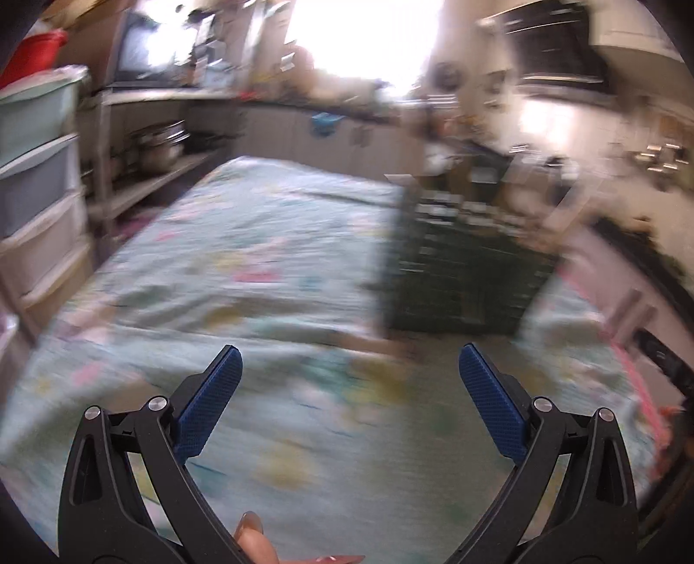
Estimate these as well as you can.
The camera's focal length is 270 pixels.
**Question:** Estimate depth: the dark green utensil basket at pixel [464, 269].
**Answer:** 19.9 cm.

**Question:** Estimate how far from the lens the surface at [517, 82] is.
**Answer:** 113.0 cm.

**Question:** Quick one: depth of the Hello Kitty cloth at pixel [243, 269]?
**Answer:** 26.1 cm.

**Question:** The surface at [473, 360] — depth?
**Answer:** 9.3 cm.

**Question:** In this picture, how far from the camera is the surface at [354, 230]?
**Answer:** 38.7 cm.

**Question:** How far is the surface at [300, 361] from me, looking through this camera?
**Answer:** 18.8 cm.

